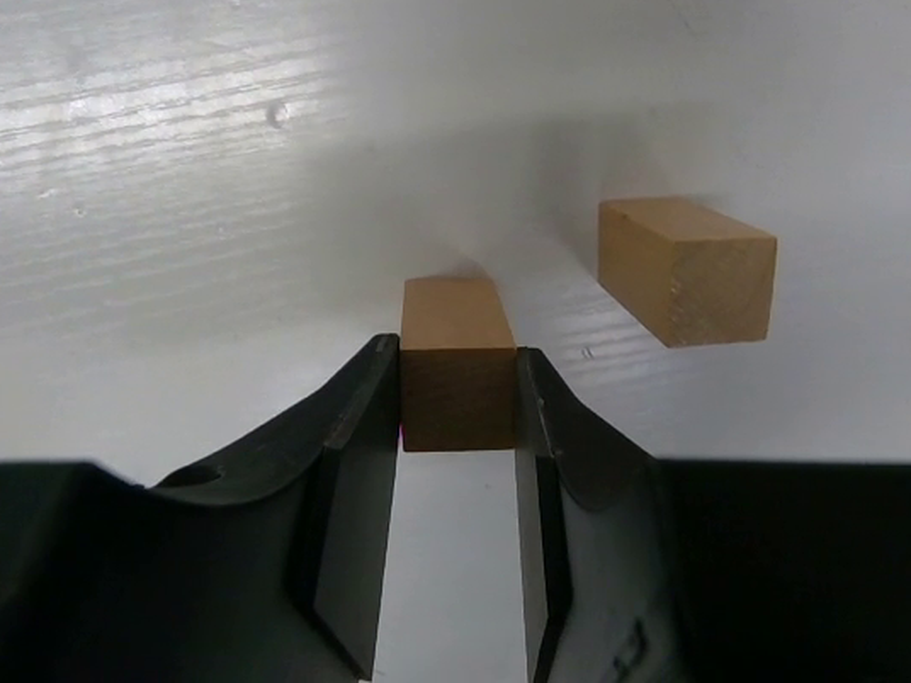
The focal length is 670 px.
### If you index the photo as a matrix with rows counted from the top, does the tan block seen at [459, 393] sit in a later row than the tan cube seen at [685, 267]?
yes

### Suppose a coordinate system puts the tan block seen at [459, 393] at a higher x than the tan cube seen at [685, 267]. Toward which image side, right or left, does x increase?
left

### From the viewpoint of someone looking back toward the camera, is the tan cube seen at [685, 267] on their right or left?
left

